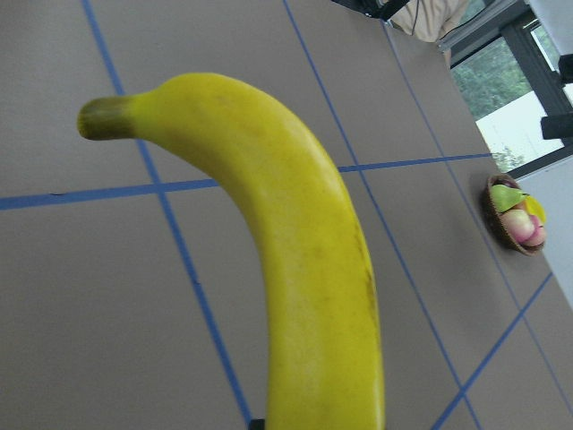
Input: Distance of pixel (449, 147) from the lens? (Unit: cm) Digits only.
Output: 106.0
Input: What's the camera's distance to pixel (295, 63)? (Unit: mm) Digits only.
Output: 709
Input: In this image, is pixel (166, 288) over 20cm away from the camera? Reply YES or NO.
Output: YES
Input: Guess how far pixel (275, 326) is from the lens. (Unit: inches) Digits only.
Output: 4.6
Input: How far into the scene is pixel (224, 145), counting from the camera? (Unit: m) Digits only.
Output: 0.132
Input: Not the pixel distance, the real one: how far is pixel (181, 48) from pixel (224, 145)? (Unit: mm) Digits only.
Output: 458
